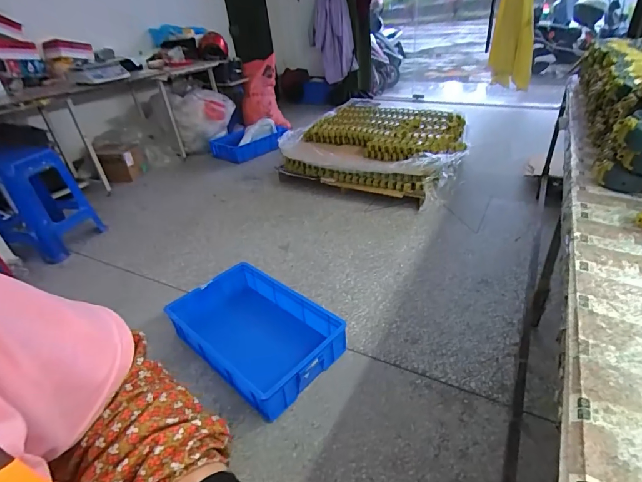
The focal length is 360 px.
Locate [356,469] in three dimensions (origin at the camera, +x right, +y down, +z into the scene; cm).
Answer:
(10.3, 64.6, 101.7)

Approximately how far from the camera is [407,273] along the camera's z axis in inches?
68.02

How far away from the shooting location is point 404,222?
2.21 meters

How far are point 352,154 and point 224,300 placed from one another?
59.21 inches

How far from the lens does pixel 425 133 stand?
8.520ft

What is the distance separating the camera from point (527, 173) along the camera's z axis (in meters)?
2.47

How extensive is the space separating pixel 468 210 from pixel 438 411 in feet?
4.59

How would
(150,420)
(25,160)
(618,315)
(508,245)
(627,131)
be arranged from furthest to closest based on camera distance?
1. (25,160)
2. (508,245)
3. (627,131)
4. (618,315)
5. (150,420)

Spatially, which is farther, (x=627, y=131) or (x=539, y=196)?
(x=539, y=196)

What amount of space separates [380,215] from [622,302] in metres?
1.83

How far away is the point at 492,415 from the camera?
1097 millimetres

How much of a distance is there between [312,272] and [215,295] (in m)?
0.48

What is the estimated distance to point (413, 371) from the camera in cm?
125.4

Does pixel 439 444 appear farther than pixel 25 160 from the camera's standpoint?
No

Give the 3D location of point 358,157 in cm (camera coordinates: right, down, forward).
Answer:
(27.7, -60.4, 259.6)

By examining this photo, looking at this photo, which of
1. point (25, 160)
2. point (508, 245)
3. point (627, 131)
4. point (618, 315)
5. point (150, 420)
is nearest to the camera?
point (150, 420)

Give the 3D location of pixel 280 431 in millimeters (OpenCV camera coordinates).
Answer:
(-121, 593, 1138)

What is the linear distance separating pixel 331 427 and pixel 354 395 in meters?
0.13

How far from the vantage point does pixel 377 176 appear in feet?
7.78

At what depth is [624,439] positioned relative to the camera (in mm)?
345

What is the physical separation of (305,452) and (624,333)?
918mm

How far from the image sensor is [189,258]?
2.01m

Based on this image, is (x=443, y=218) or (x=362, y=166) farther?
(x=362, y=166)
